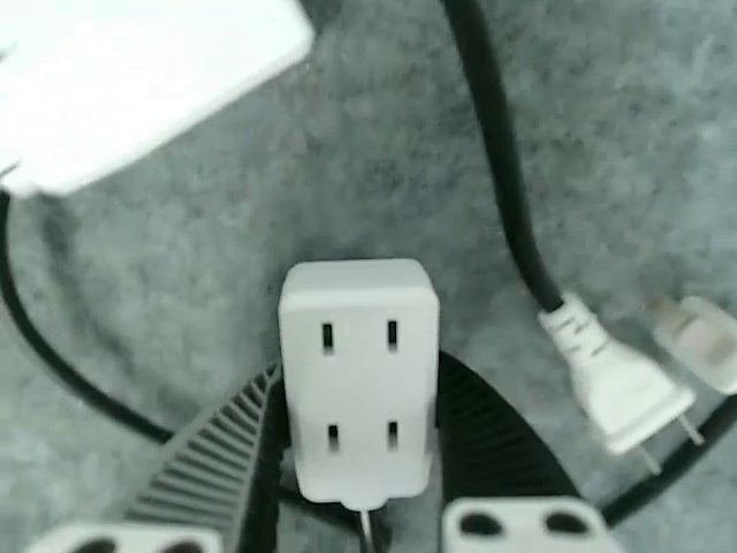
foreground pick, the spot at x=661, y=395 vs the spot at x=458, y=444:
spot at x=458, y=444
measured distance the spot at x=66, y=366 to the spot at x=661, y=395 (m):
0.130
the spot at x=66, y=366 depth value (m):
0.109
